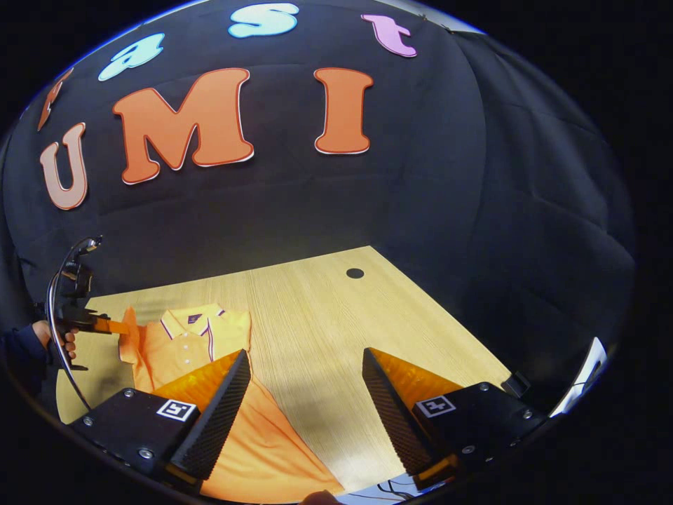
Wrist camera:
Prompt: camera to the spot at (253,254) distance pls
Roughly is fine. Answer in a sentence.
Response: In camera coordinates, the spot at (253,254) has a depth of 0.63 m.

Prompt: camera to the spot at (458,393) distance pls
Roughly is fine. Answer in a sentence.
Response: In camera coordinates, the spot at (458,393) has a depth of 0.07 m.

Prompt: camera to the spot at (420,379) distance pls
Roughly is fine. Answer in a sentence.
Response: In camera coordinates, the spot at (420,379) has a depth of 0.10 m.

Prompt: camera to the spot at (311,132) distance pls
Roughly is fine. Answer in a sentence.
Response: In camera coordinates, the spot at (311,132) has a depth of 0.48 m.

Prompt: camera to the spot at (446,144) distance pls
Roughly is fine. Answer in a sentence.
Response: In camera coordinates, the spot at (446,144) has a depth of 0.57 m.

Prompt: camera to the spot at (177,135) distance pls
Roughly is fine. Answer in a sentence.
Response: In camera coordinates, the spot at (177,135) has a depth of 0.34 m.

